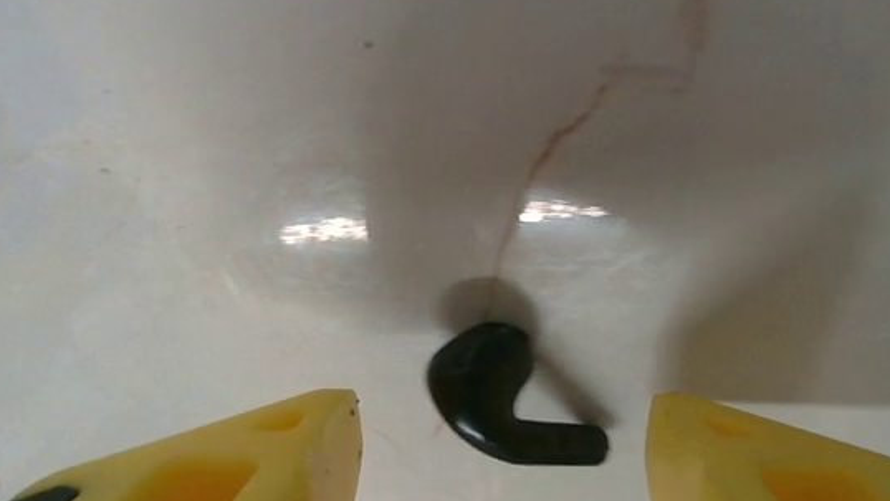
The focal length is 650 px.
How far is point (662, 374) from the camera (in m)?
0.097
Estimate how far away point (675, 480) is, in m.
0.080
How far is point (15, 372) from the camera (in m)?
0.131
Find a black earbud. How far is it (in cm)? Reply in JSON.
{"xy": [477, 374], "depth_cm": 9.3}
